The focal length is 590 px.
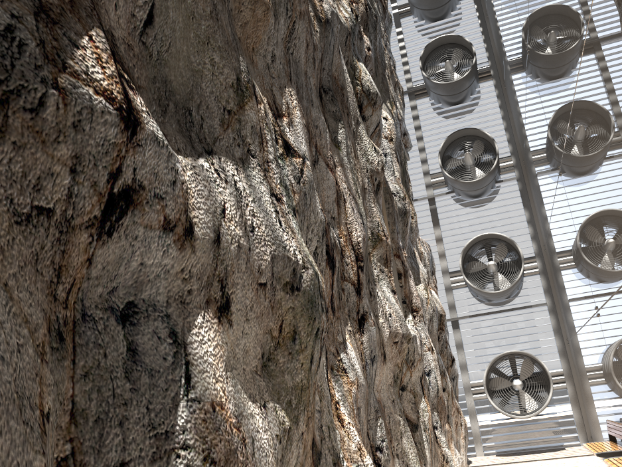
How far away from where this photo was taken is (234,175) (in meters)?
3.48

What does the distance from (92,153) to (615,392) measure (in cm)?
975

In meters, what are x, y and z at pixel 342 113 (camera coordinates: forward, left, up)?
(7.43, -0.40, 1.52)

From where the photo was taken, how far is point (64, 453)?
1.96 m

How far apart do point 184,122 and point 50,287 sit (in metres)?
1.49

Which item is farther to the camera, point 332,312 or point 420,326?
point 420,326

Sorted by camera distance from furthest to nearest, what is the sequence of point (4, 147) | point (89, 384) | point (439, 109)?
point (439, 109) → point (89, 384) → point (4, 147)

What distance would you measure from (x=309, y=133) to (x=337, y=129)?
1.44m

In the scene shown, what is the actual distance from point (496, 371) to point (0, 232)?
15246 mm

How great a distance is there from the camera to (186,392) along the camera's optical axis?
2472 millimetres

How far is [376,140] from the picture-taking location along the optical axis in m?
9.71

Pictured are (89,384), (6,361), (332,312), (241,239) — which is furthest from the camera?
(332,312)

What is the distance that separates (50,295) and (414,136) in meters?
17.0

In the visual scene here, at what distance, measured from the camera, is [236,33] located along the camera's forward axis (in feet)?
13.6

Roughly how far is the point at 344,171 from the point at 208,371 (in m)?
4.39

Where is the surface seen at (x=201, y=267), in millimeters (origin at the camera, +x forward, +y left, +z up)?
(2809, 520, -161)

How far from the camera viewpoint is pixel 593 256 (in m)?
8.84

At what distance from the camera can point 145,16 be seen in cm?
302

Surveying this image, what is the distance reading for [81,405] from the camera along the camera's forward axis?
2.07 meters

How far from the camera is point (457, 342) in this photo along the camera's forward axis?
16.1 m

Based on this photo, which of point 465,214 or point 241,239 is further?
point 465,214

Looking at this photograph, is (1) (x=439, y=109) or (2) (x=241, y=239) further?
(1) (x=439, y=109)

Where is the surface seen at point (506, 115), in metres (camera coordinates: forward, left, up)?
(17.27, -5.78, 3.49)
